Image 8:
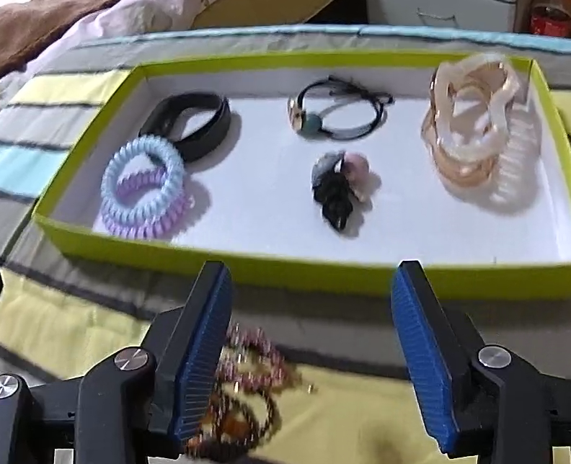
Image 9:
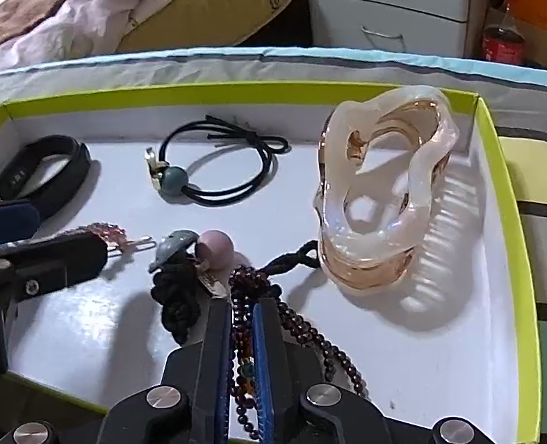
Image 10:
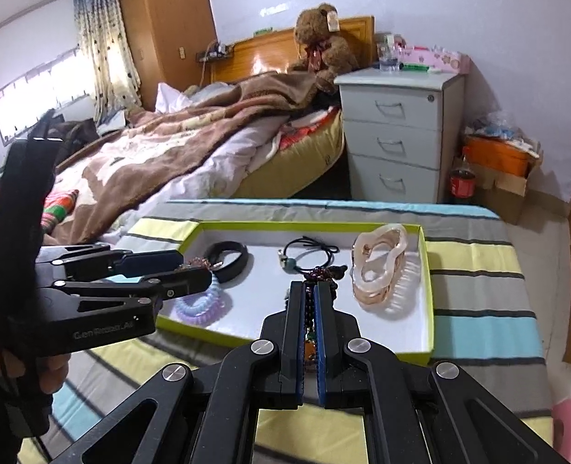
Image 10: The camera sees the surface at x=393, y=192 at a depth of 103 cm.
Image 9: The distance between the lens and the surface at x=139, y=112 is 22 cm.
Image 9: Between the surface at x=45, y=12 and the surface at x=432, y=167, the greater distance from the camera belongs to the surface at x=45, y=12.
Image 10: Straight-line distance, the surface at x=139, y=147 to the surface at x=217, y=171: 67 cm.
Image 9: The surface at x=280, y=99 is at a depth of 20 cm.
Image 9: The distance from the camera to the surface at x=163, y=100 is 21 cm.
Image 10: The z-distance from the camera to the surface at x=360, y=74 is 89 cm.
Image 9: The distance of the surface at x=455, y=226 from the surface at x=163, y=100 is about 15 cm.
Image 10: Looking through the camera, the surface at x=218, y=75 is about 198 cm away.
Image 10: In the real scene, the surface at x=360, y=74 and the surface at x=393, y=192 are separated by 47 cm, point to point.
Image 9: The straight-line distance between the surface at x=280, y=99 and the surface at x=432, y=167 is 8 cm.
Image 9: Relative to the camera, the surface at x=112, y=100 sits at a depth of 21 cm.
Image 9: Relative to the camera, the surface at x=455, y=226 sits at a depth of 17 cm.
